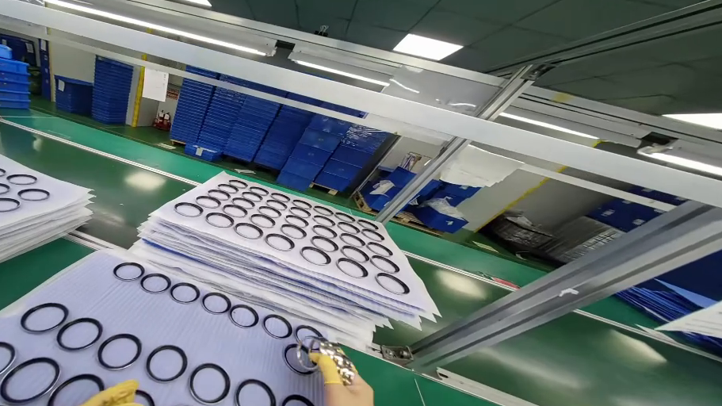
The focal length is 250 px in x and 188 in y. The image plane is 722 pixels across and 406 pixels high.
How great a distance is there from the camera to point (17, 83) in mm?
807

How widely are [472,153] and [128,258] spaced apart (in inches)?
43.12

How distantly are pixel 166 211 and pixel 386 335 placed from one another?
1284 millimetres

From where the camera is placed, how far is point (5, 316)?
0.153 metres

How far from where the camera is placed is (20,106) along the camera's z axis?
0.854 m

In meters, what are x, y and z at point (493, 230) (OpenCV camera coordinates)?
(2.649, 0.863, 7.760)

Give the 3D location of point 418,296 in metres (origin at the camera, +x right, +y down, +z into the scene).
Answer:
(0.087, 0.207, 0.506)

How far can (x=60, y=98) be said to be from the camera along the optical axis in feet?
9.699

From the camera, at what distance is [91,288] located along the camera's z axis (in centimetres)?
26.1

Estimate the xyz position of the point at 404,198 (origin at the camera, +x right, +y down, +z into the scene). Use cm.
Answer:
(14.4, -2.1, 115.5)

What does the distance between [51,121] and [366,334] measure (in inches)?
94.10

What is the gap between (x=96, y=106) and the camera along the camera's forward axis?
3392mm

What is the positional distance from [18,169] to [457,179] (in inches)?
52.76

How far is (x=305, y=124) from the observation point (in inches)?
155.91

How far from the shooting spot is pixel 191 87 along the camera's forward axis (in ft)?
10.377

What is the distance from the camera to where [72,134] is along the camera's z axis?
1050mm
